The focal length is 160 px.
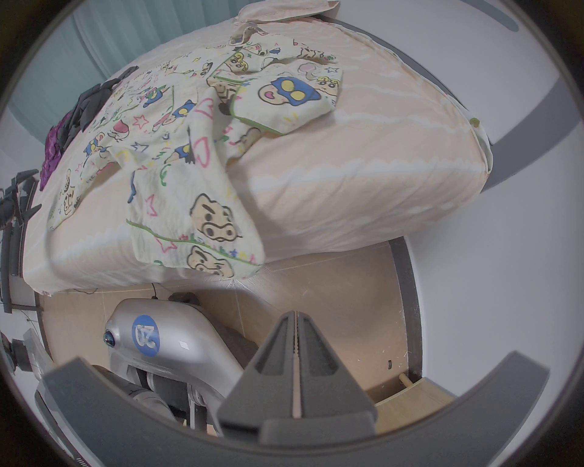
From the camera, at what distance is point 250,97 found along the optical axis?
108 mm

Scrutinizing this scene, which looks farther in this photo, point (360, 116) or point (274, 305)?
point (274, 305)

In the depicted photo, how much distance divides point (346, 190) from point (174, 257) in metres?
0.193

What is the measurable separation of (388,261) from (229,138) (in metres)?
0.620

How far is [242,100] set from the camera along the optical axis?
10.7 cm

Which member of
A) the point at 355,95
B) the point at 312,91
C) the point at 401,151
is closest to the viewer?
the point at 312,91

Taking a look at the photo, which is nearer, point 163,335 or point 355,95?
point 355,95

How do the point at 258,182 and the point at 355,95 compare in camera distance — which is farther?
the point at 355,95

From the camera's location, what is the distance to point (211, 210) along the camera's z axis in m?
0.125

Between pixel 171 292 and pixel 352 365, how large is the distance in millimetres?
715

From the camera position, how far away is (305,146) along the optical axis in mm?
136

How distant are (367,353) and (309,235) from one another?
1.874 ft

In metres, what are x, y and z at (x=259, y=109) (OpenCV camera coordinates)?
(-0.027, -0.104, 0.110)

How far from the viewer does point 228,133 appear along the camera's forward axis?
0.119 metres

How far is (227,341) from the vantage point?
0.289 meters

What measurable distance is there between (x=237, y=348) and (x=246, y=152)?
0.382 meters

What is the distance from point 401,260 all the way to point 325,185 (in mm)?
531

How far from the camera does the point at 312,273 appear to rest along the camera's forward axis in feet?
1.711

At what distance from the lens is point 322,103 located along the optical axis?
114 millimetres

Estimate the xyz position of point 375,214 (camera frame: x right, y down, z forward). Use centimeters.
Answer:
(9.8, -2.3, 16.9)

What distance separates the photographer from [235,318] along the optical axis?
476mm

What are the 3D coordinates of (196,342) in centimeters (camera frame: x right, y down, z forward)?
(-19.7, 22.5, 25.4)

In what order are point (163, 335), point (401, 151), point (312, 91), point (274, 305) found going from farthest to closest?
point (274, 305)
point (163, 335)
point (401, 151)
point (312, 91)
